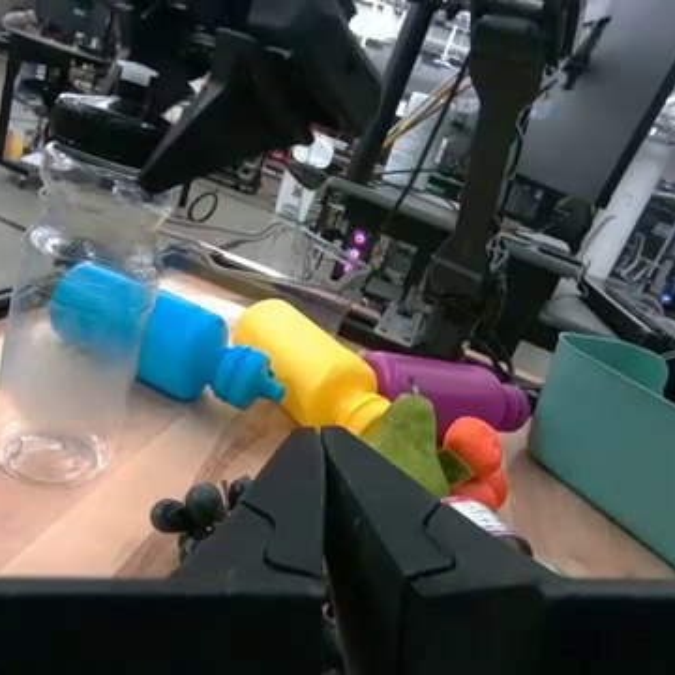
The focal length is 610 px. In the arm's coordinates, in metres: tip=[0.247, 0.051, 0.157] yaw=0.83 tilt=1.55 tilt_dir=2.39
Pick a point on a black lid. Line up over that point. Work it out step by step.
Black lid: at (100, 124)
Going straight down, the gripper lands: below the picture
Error right in the picture ≈ -0.097 m
Error up in the picture ≈ 0.201 m
Picture right, in the arm's axes = (cos(yaw), sin(yaw)) = (cos(0.83), sin(0.83)) = (0.675, 0.738)
Picture up, in the arm's axes = (-sin(yaw), cos(yaw)) = (-0.738, 0.675)
Move = error right * picture right + error up * picture up = -0.097 * (0.675, 0.738) + 0.201 * (-0.738, 0.675) = (-0.214, 0.064) m
Goal = tip + move = (0.247, 0.051) + (-0.214, 0.064) = (0.033, 0.115) m
Length of the move = sqrt((-0.214)^2 + 0.064^2) = 0.223 m
Already lined up (within 0.02 m)? 0.223 >= 0.02, so no
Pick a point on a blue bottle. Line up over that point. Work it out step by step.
Blue bottle: at (192, 362)
Going straight down, the gripper lands: below the picture
Error right in the picture ≈ -0.026 m
Error up in the picture ≈ 0.334 m
Picture right, in the arm's axes = (cos(yaw), sin(yaw)) = (cos(0.83), sin(0.83)) = (0.675, 0.738)
Picture up, in the arm's axes = (-sin(yaw), cos(yaw)) = (-0.738, 0.675)
Move = error right * picture right + error up * picture up = -0.026 * (0.675, 0.738) + 0.334 * (-0.738, 0.675) = (-0.264, 0.206) m
Goal = tip + move = (0.247, 0.051) + (-0.264, 0.206) = (-0.017, 0.257) m
Length of the move = sqrt((-0.264)^2 + 0.206^2) = 0.335 m
Already lined up (within 0.02 m)? 0.335 >= 0.02, so no
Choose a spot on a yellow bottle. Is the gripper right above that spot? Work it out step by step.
Yellow bottle: at (325, 375)
Going straight down, the gripper lands: below the picture
Error right in the picture ≈ 0.074 m
Error up in the picture ≈ 0.331 m
Picture right, in the arm's axes = (cos(yaw), sin(yaw)) = (cos(0.83), sin(0.83)) = (0.675, 0.738)
Picture up, in the arm's axes = (-sin(yaw), cos(yaw)) = (-0.738, 0.675)
Move = error right * picture right + error up * picture up = 0.074 * (0.675, 0.738) + 0.331 * (-0.738, 0.675) = (-0.194, 0.278) m
Goal = tip + move = (0.247, 0.051) + (-0.194, 0.278) = (0.053, 0.329) m
Length of the move = sqrt((-0.194)^2 + 0.278^2) = 0.339 m
Lined up (within 0.02 m)? 0.339 >= 0.02, so no
